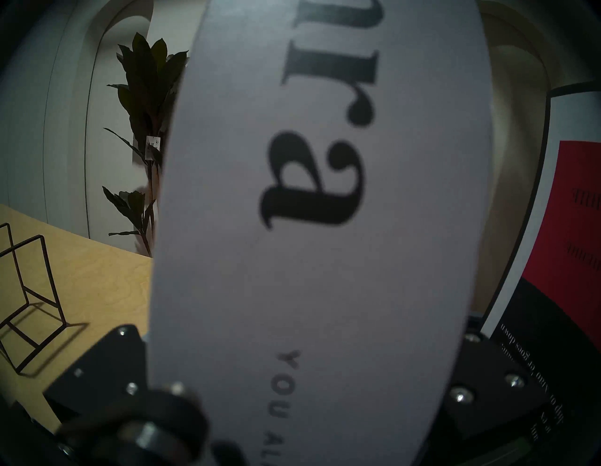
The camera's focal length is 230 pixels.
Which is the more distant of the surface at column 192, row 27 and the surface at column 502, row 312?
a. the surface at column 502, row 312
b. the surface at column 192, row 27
b
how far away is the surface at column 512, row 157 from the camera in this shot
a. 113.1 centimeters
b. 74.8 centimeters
a
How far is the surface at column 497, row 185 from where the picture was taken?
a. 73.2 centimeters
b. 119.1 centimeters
b
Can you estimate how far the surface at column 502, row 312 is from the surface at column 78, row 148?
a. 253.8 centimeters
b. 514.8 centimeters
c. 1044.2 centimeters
a
